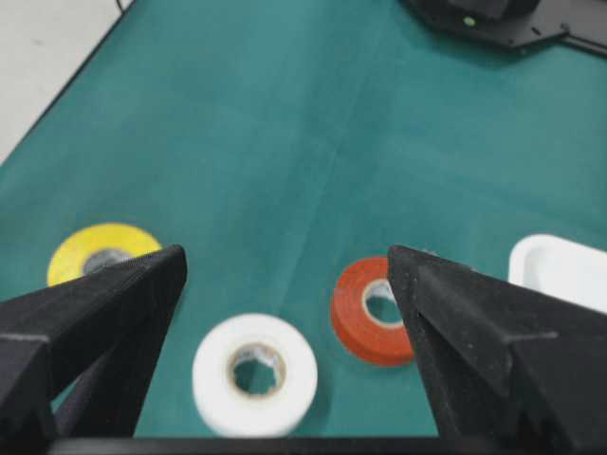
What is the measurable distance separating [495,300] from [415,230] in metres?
0.372

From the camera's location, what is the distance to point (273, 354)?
380 millimetres

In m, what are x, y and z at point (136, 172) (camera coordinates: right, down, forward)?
(-0.124, -0.048, 0.462)

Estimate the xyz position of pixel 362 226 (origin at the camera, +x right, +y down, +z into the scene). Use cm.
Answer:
(4.7, -0.8, 46.6)

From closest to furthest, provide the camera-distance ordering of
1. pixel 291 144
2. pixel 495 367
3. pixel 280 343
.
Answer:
pixel 495 367 → pixel 280 343 → pixel 291 144

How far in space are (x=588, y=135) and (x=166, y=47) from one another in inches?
15.47

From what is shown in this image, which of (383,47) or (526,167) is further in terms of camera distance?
(383,47)

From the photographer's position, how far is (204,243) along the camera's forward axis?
435 mm

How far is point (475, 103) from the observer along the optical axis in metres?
0.568

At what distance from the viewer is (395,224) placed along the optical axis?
47.1 centimetres

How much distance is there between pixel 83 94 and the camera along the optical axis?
0.501m

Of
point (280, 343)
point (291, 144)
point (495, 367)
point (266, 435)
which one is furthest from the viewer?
point (291, 144)

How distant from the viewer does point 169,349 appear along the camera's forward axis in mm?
386

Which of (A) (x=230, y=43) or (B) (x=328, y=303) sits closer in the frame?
(B) (x=328, y=303)

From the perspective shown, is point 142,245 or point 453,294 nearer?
point 453,294

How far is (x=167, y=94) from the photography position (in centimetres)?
51.5

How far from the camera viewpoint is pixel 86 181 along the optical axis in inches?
17.75

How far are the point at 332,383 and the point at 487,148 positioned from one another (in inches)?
10.49

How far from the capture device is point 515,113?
1.865 ft

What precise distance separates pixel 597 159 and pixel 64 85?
0.465m

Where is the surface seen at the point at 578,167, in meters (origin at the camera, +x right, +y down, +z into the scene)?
(0.243, -0.061, 0.540)

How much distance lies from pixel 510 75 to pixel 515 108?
0.048 meters

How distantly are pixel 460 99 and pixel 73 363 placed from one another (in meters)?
0.530
